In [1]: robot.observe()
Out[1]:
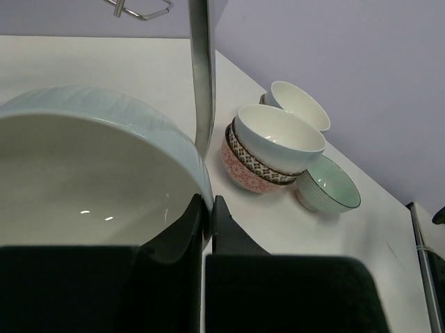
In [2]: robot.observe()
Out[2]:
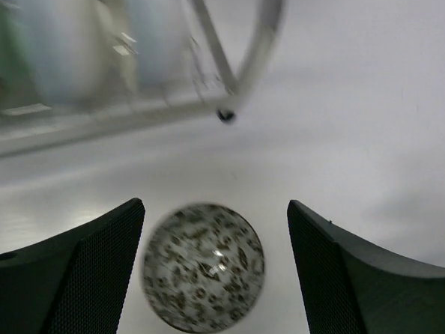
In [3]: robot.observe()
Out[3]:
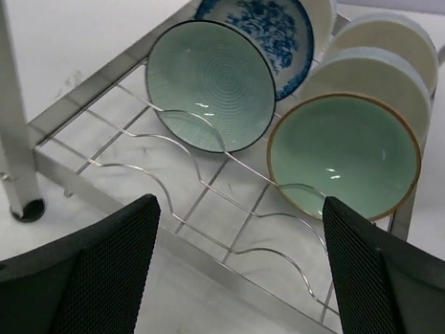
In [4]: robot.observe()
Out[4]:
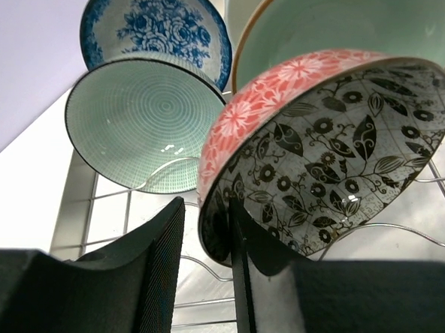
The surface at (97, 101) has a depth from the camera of 20.2 centimetres.
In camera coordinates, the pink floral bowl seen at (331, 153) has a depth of 17.6 centimetres.
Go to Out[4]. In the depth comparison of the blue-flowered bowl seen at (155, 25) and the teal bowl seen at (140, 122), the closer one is the teal bowl.
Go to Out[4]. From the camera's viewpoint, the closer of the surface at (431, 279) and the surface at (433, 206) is the surface at (431, 279).
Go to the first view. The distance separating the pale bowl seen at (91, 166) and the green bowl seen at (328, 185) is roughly 39.7 centimetres.
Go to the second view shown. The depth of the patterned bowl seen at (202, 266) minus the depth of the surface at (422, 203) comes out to -11.2 centimetres.
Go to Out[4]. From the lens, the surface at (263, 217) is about 17.9 centimetres away.
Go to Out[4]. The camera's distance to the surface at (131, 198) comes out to 29.0 centimetres.
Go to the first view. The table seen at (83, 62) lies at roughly 39.9 centimetres from the camera.
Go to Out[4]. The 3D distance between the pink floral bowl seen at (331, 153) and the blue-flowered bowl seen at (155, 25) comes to 19.1 centimetres.
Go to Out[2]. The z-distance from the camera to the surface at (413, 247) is 39.7 centimetres.
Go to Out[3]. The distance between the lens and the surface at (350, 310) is 10.7 centimetres.
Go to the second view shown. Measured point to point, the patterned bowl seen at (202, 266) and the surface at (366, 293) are 25.9 centimetres apart.
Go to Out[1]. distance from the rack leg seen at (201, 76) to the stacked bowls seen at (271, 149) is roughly 16.8 centimetres
